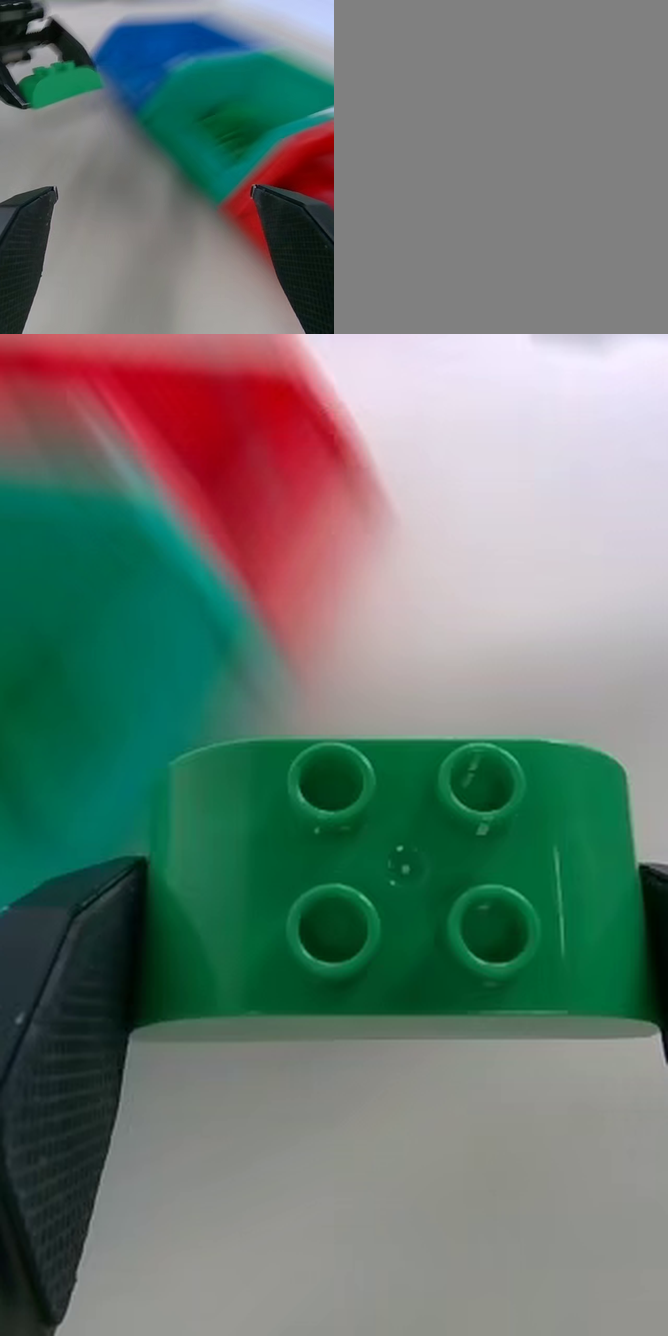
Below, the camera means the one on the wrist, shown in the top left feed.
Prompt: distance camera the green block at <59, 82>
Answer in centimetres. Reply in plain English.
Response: From where the picture was taken, the green block at <59, 82> is about 21.2 cm away.

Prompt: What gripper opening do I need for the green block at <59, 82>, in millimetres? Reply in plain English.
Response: The real width of the green block at <59, 82> is roughly 27 mm.

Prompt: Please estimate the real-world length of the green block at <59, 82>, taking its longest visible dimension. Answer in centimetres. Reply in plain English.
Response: Lengthwise, the green block at <59, 82> comes in at around 5.9 cm.

